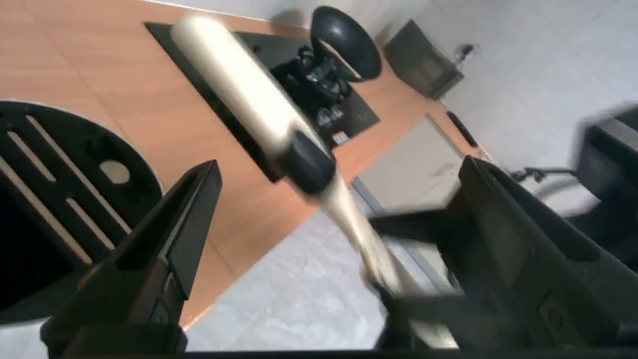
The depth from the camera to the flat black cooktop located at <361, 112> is 38.4 inches.
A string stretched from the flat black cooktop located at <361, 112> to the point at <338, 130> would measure 7.8 inches.
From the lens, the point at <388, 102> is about 46.9 inches away.
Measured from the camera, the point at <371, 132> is 37.9 inches away.
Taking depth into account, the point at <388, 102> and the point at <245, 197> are 32.0 inches apart.
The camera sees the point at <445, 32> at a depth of 61.5 inches.
